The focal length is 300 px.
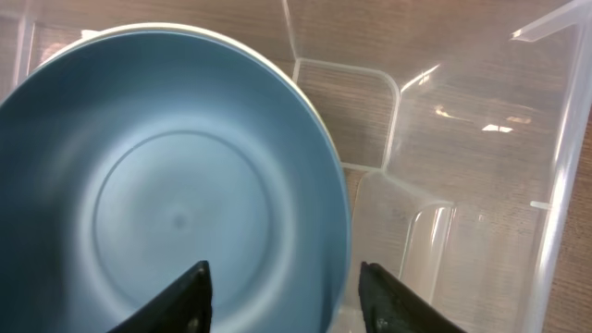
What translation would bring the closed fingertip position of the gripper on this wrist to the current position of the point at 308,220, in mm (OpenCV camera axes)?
(9, -4, 75)

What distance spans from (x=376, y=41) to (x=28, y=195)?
9.77 inches

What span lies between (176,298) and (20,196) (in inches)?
6.72

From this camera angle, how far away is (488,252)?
0.718 feet

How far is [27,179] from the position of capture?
0.575 feet

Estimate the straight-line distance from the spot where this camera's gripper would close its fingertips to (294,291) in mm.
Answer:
84

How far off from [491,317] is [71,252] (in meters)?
0.295

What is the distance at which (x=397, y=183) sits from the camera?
22.1 cm

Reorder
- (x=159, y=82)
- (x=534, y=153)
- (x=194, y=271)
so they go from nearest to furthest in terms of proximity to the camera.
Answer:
(x=194, y=271), (x=159, y=82), (x=534, y=153)

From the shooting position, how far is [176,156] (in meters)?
0.201

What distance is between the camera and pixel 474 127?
0.218 meters

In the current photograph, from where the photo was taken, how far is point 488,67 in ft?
0.710

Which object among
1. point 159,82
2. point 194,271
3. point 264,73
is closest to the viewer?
point 194,271

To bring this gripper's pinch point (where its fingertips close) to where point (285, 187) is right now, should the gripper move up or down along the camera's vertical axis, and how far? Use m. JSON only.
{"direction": "up", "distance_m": 0.021}

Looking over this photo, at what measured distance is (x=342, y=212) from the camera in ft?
0.482

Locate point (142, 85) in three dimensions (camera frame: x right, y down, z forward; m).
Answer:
(-0.091, -0.049, 0.182)

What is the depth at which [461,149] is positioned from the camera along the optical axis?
21.8 centimetres

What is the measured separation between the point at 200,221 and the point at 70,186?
85mm

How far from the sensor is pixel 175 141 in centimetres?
20.1

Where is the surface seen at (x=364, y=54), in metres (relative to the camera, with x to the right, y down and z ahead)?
(0.053, -0.082, 0.219)

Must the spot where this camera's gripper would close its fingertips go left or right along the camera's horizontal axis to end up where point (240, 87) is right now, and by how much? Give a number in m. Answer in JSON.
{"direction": "left", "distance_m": 0.030}

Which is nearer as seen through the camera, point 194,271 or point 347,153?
point 194,271

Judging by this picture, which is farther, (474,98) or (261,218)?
(474,98)

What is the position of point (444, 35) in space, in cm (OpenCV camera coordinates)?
(11.0, -9.5, 21.7)

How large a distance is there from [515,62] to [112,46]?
0.264 meters

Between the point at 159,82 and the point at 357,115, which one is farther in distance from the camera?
the point at 357,115

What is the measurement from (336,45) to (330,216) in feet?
0.435
